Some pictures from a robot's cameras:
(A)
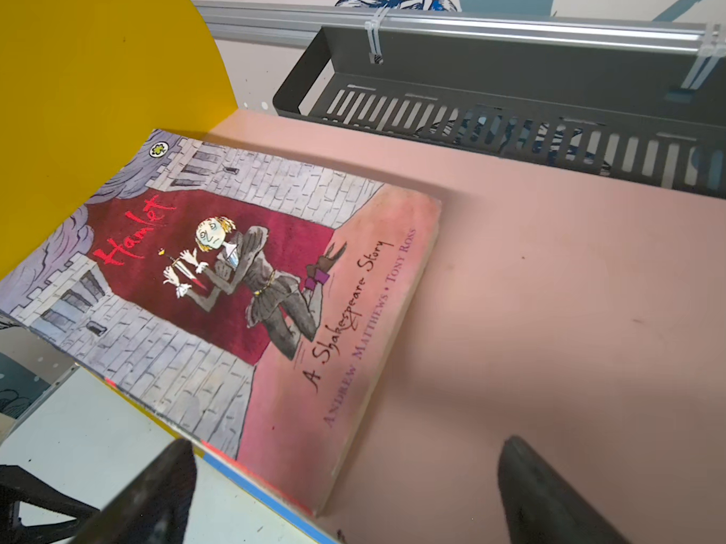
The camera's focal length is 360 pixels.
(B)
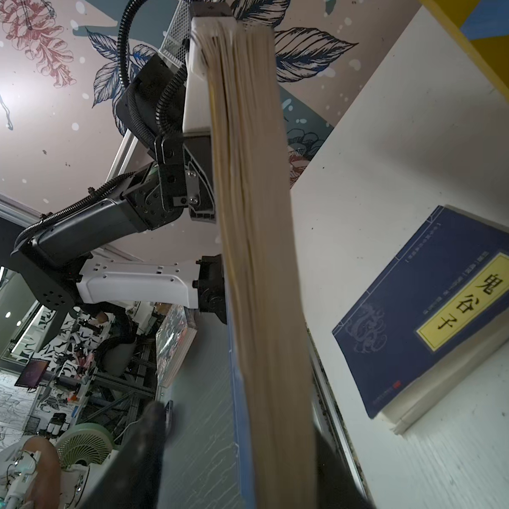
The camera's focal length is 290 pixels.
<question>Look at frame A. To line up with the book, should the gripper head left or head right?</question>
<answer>left</answer>
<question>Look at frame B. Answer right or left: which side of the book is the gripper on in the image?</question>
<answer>left</answer>
